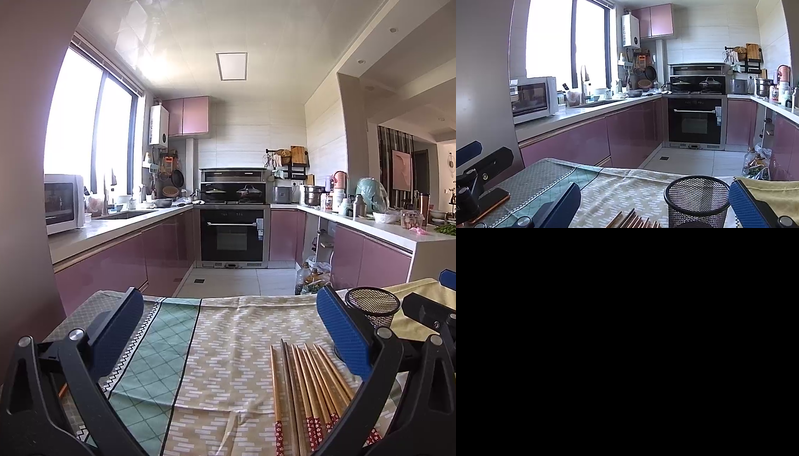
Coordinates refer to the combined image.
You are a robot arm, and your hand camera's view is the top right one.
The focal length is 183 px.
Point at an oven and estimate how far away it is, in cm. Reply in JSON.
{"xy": [694, 120], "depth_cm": 250.4}
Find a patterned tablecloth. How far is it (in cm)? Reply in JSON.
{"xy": [629, 195], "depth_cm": 38.2}
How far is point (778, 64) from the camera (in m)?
1.68
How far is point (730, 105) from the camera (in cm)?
226.5
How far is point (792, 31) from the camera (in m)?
1.21
